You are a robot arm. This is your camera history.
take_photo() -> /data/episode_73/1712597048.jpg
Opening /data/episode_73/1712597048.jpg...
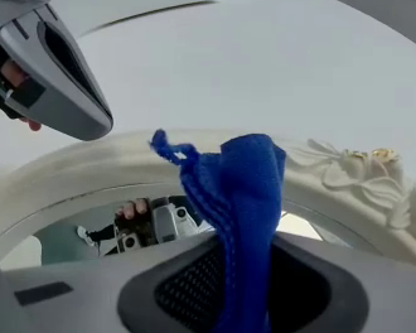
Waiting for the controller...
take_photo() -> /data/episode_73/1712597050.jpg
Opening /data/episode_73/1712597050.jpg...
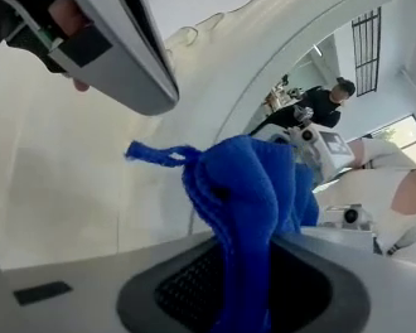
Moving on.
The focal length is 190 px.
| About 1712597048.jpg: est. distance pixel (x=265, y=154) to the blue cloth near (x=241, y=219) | 3.4cm |
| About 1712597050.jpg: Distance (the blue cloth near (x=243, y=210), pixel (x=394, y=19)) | 603.8cm |
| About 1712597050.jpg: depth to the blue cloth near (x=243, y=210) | 9.0cm |
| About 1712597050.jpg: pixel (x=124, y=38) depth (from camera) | 6.6cm |
